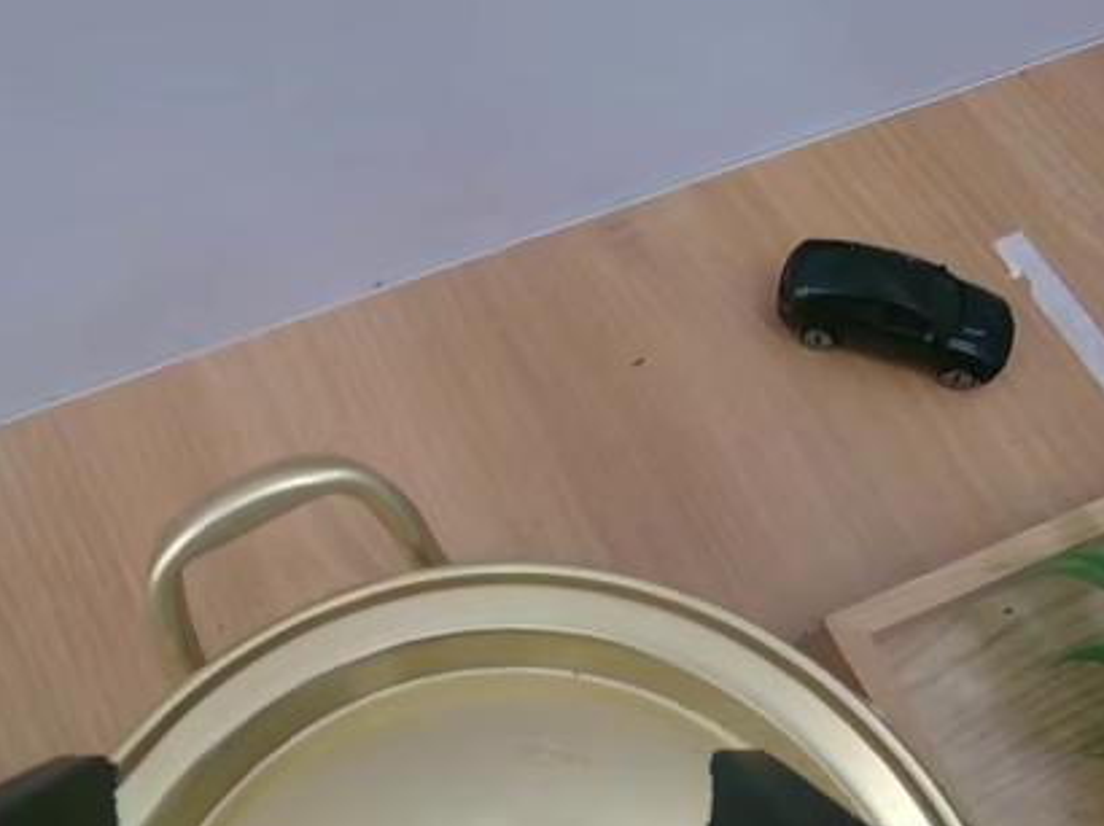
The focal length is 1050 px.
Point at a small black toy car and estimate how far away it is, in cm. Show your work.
Pixel: (849, 294)
Endpoints: (781, 278), (1011, 346)
Size in pixels = sqrt((1011 - 781)**2 + (346 - 278)**2) = 240 px
Physical size ~ 6.8 cm
Distance from the camera = focal length * physical size / size in pixels = 1050 * 6.8 / 240 = 29.8 cm
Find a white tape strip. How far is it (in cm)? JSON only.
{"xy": [1054, 297], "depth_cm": 31.9}
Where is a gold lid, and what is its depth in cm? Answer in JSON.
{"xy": [442, 778], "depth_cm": 18.8}
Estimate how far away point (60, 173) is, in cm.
23.1
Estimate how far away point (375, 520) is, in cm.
28.5
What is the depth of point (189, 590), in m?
0.275
